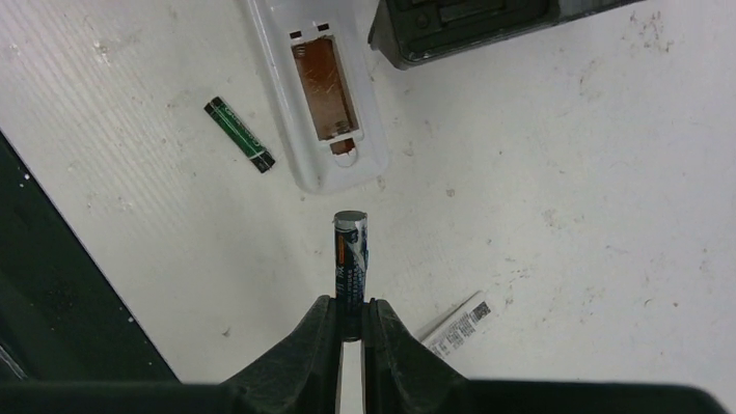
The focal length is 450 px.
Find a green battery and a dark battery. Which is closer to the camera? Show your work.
Green battery: at (218, 109), depth ≈ 22.4 cm
Dark battery: at (352, 253), depth ≈ 13.4 cm
Comparison: 13.4 < 22.4
Closer: dark battery
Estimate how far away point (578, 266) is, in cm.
31.4
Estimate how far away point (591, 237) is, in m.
0.309
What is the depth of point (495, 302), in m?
0.305
